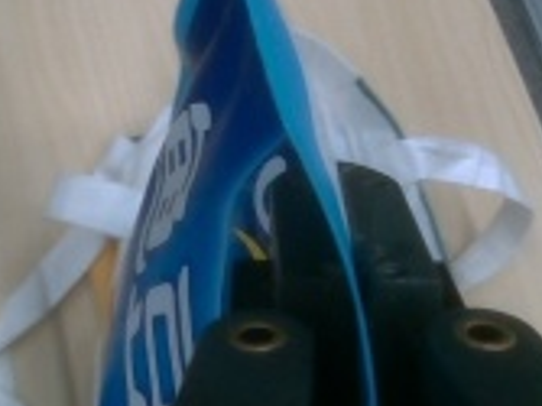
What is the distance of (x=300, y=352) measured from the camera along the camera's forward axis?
7.0cm

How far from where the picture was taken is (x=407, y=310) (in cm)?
7.9

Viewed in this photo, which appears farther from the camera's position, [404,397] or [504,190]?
[504,190]

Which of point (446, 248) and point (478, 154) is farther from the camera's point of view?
point (446, 248)

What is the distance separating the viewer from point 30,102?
43.6 centimetres

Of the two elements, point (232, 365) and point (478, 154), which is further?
point (478, 154)

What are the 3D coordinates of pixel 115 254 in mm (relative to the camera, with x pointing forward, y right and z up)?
(404, -89, -29)

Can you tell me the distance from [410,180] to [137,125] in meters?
0.19

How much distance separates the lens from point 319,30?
0.50 m

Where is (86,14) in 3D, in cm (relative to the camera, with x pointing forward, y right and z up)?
(46.0, -12.2, 12.5)

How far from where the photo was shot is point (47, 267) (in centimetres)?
40.2

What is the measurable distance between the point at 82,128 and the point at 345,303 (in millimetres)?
384

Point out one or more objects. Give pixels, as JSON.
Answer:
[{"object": "pouch", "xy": [225, 138]}]

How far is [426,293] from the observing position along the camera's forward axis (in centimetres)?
7.9

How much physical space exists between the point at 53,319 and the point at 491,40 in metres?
0.37

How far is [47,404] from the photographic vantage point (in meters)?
0.39

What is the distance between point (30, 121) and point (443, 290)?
0.39 meters

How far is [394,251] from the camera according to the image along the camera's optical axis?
85 millimetres
